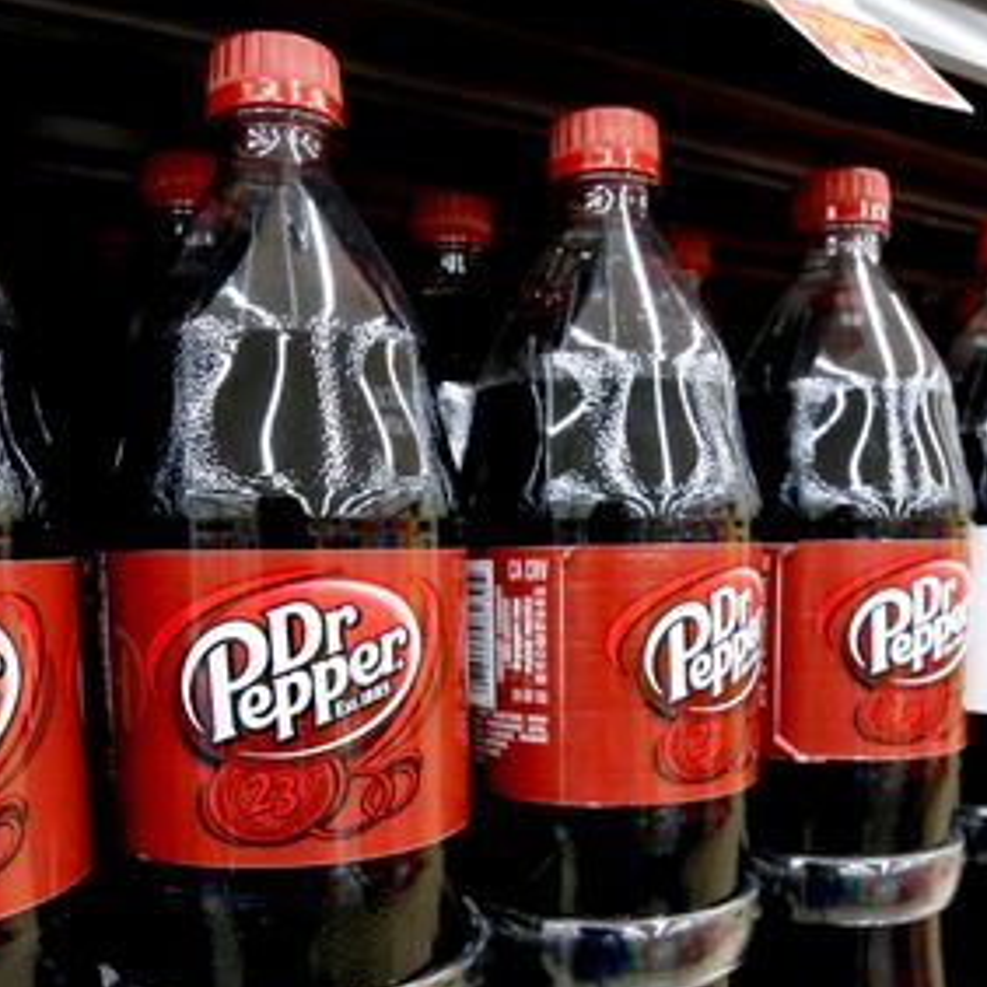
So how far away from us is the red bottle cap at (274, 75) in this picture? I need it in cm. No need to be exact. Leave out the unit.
29

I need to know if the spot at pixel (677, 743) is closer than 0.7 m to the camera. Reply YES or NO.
YES

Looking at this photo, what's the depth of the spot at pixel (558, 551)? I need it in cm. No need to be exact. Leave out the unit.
33

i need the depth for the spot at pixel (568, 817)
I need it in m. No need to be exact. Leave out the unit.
0.35

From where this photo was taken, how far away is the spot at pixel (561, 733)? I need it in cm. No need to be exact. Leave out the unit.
34

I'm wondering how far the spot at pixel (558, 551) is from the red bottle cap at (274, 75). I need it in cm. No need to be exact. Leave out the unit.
12

